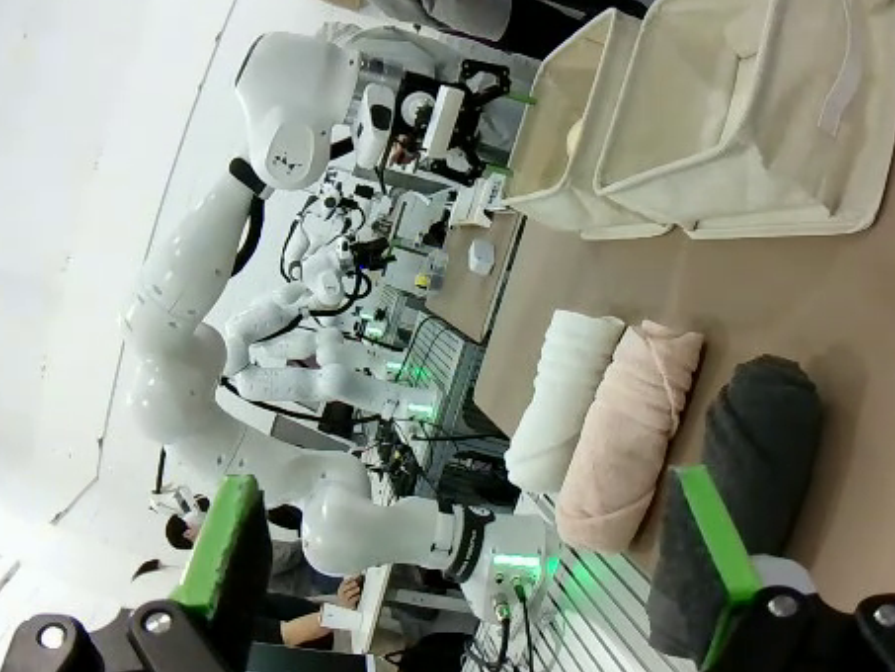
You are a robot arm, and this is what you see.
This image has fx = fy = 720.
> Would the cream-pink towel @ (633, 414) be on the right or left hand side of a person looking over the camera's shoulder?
Right
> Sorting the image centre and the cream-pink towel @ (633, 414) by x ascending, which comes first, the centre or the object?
The centre
